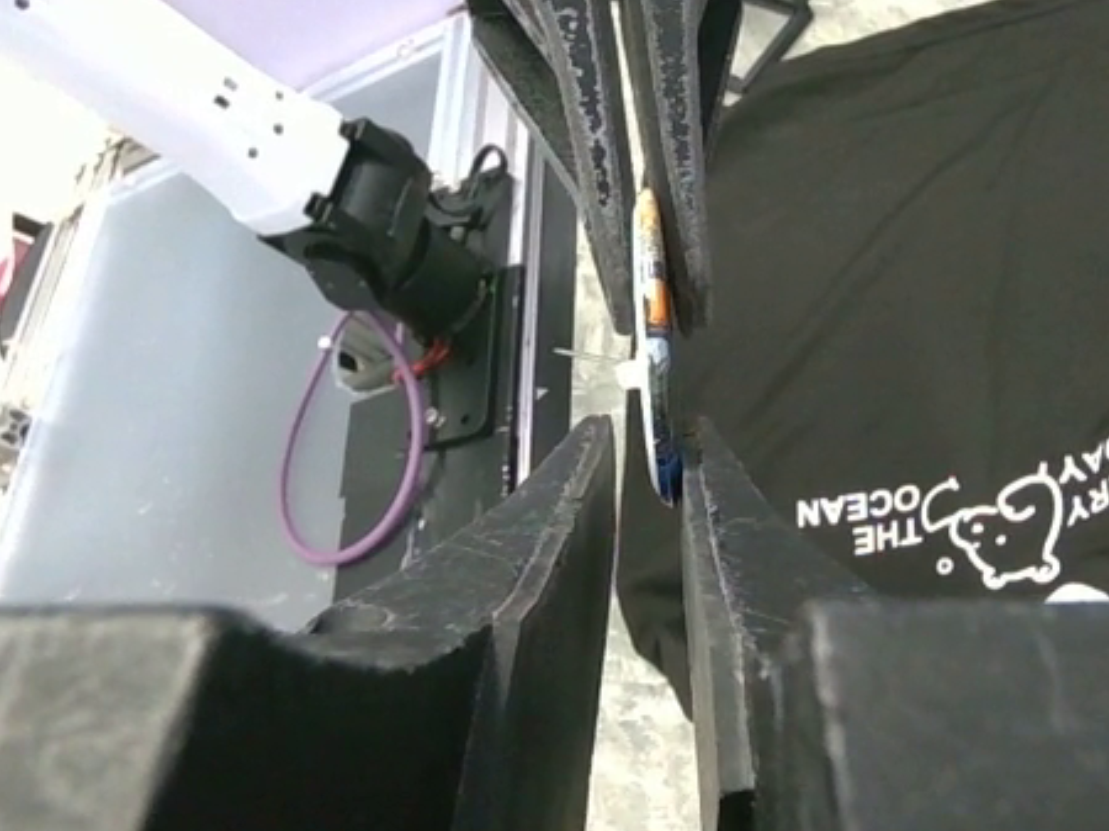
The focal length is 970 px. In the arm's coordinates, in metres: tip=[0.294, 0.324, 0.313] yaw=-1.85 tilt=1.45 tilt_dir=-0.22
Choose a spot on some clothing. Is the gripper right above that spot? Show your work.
Clothing: at (1085, 252)
Where the gripper would land: (1003, 728)
Error right in the picture ≈ 0.070 m
Error up in the picture ≈ 0.201 m
Picture right, in the arm's axes = (cos(yaw), sin(yaw)) = (cos(-1.85), sin(-1.85)) = (-0.276, -0.961)
Picture up, in the arm's axes = (-sin(yaw), cos(yaw)) = (0.961, -0.276)
Move = error right · picture right + error up · picture up = 0.070 · (-0.276, -0.961) + 0.201 · (0.961, -0.276) = (0.174, -0.123) m
Goal = tip + move = (0.294, 0.324) + (0.174, -0.123) = (0.468, 0.201) m
Distance to move = √(0.174² + (-0.123)²) = 0.213 m
Lined up (within 0.02 m)? 0.213 ≥ 0.02, so no
